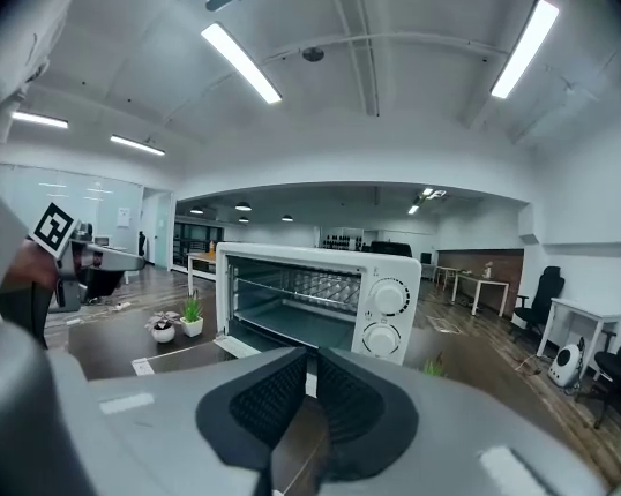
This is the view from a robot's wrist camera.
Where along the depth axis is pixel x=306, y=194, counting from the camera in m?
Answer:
4.51 m from the camera.
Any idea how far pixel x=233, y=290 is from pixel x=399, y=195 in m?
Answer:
~4.58 m
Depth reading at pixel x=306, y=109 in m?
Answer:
Estimated at 2.65 m.
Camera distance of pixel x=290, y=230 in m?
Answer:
I'd estimate 4.49 m.
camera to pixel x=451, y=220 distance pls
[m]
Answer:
Depth: 3.68 m.
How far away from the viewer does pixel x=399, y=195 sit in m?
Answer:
About 4.02 m.
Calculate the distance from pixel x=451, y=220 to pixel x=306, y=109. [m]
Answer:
About 4.13 m.
